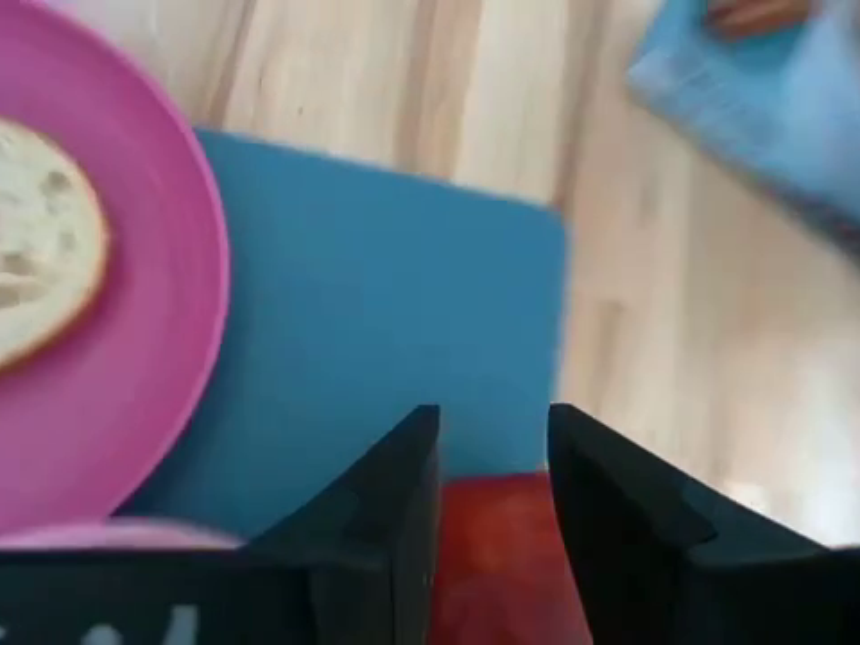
Measured sideways from the fingers, the position of the pink plate @ [22, 450] is 5.8 inches to the left.
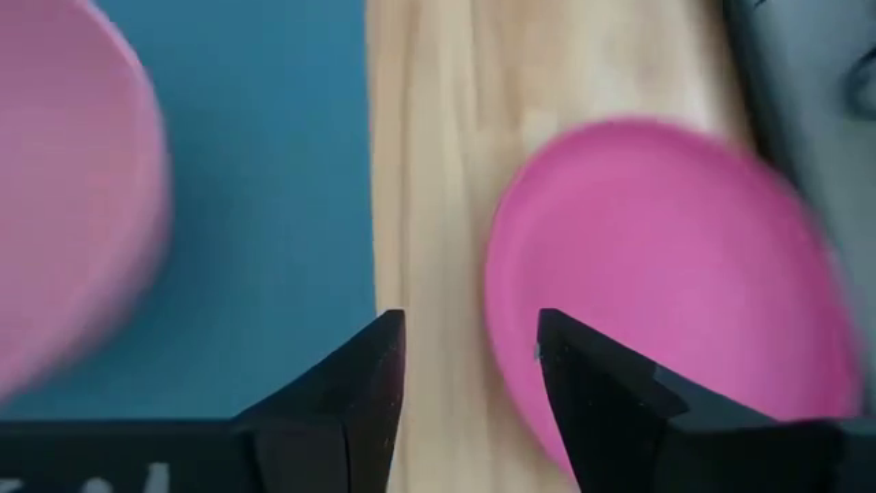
Measured sideways from the fingers, the position of the pink bowl @ [654, 238] is 4.3 inches to the right.
